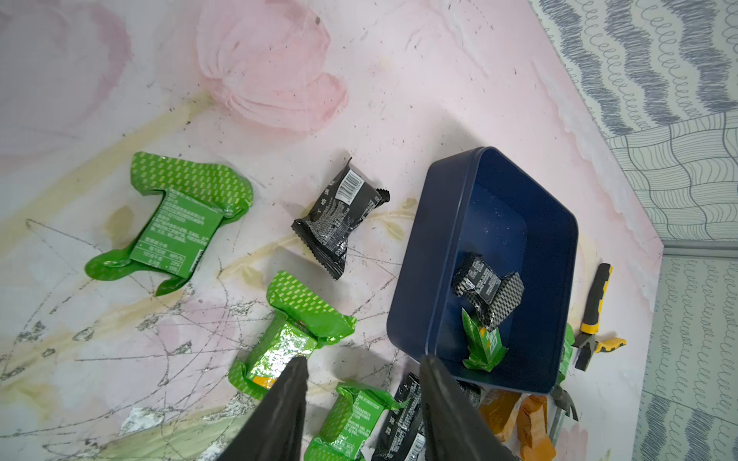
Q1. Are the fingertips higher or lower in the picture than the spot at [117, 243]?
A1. lower

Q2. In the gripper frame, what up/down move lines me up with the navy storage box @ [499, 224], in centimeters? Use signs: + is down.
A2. 5.6

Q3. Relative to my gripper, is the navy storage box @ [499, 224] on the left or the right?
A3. right

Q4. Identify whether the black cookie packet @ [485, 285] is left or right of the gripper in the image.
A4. right

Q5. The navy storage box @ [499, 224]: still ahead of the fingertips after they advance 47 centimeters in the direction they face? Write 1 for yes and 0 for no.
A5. 0

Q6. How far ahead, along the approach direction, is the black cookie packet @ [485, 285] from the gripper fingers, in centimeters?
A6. 15.3

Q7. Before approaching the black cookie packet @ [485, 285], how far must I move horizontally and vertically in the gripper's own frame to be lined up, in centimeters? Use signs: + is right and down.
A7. (12.8, 8.8)

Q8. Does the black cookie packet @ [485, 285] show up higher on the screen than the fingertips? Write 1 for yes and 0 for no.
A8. 1

